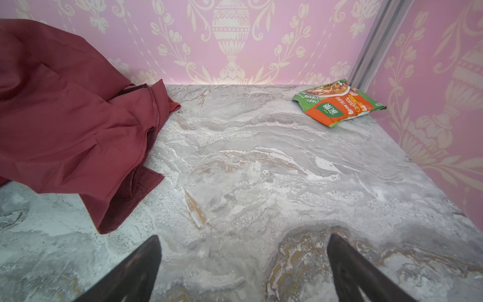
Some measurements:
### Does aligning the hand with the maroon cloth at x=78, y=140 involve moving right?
nope

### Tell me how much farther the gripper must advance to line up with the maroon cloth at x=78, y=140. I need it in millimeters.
119 millimeters

